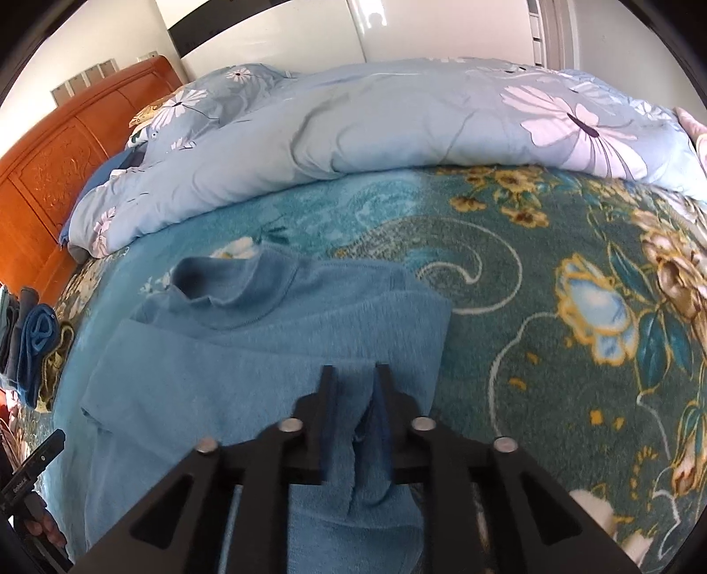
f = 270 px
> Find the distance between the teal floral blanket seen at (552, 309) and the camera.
The depth of the teal floral blanket seen at (552, 309) is 5.5 inches.
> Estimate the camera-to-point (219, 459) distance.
Point (219, 459) appears at a camera distance of 2.4 inches.
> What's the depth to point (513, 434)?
Point (513, 434) has a depth from the camera of 4.3 inches.
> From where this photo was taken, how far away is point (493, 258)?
Relative to the camera, point (493, 258) sits at a depth of 6.8 inches.
